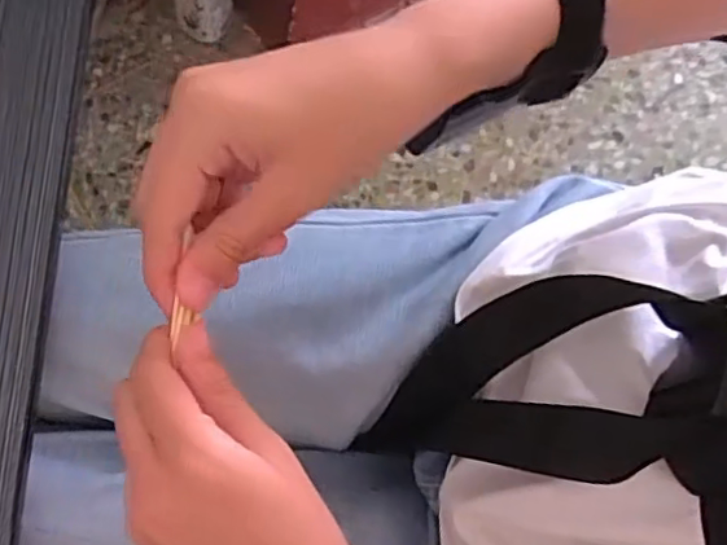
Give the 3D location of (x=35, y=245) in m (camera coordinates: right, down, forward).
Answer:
(-0.165, -0.014, 0.347)

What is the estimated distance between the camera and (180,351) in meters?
0.246

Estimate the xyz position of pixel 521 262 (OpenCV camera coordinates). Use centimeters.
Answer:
(7.9, -0.4, 39.3)

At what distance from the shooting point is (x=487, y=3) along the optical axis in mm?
276

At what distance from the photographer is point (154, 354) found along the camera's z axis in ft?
0.807

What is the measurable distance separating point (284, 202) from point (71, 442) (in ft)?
0.635

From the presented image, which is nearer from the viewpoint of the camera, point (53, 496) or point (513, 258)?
point (53, 496)

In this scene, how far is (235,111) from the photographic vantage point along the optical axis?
0.234 m

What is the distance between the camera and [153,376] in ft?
0.785

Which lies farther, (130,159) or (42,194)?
(130,159)

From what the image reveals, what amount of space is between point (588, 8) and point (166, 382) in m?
0.209

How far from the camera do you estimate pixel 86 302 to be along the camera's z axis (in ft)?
1.150

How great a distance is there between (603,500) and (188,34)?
0.769 meters

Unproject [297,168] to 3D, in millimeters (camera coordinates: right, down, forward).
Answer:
(-24, -35, 253)

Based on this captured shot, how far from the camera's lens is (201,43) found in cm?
89.2

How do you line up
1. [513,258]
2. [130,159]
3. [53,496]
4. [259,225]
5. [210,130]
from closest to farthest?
[210,130] < [259,225] < [53,496] < [513,258] < [130,159]

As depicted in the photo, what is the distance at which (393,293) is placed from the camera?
0.390 m

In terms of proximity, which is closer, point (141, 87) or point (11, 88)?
point (11, 88)

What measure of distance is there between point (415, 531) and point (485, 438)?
0.089 meters

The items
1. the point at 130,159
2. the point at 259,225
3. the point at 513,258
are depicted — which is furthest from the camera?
the point at 130,159

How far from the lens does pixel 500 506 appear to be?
0.332m

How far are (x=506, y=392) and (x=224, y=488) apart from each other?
17.6 cm

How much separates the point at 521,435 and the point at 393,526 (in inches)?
4.27
